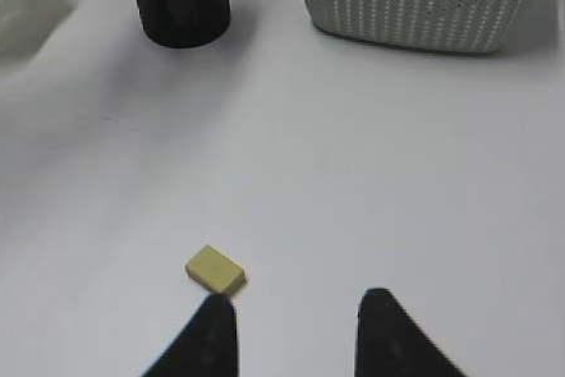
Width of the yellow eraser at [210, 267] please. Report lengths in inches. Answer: I'd say 0.9 in.
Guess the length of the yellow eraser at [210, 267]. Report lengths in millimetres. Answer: Roughly 34 mm.
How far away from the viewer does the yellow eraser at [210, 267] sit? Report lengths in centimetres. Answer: Estimated at 38.3 cm.
